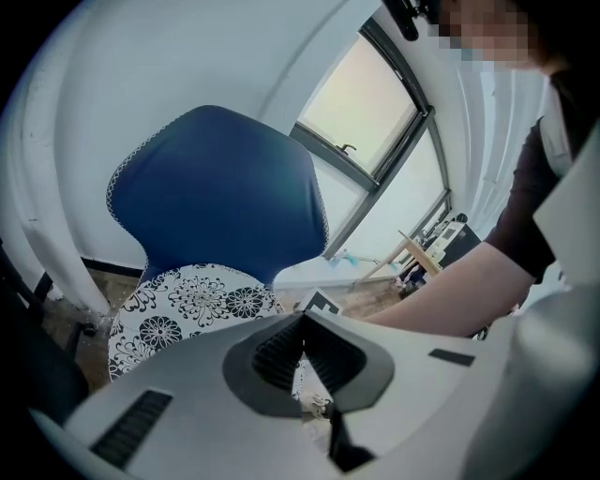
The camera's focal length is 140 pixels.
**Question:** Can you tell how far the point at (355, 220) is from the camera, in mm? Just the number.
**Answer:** 1228

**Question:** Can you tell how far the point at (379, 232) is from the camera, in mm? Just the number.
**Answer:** 1615

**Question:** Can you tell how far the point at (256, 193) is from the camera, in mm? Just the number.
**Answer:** 264

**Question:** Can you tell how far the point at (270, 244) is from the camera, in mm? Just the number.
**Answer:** 326

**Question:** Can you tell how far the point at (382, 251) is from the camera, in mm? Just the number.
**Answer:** 2081

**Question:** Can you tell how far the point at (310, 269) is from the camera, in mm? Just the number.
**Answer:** 1302

